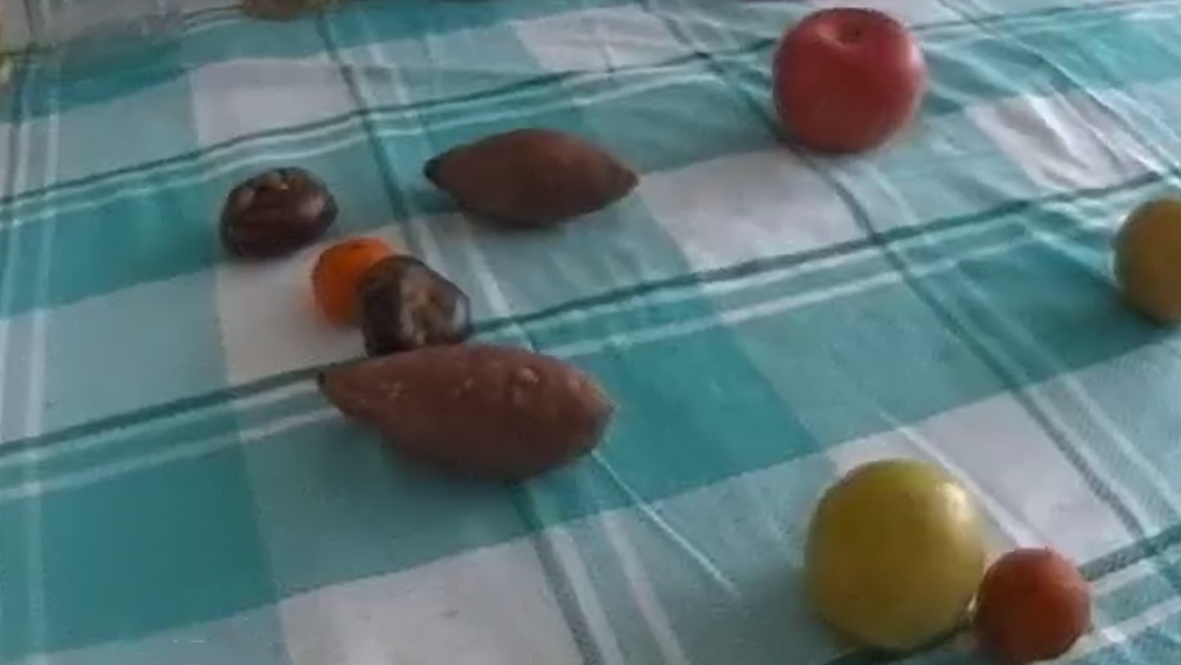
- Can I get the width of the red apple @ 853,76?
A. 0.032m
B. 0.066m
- B.
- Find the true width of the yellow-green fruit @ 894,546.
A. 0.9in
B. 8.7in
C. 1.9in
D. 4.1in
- C.
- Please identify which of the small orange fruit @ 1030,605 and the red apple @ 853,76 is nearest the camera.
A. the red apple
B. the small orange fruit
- B.
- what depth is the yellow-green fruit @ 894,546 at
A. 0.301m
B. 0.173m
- A.
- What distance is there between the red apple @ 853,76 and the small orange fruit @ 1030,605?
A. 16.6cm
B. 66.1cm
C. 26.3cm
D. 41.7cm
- C.
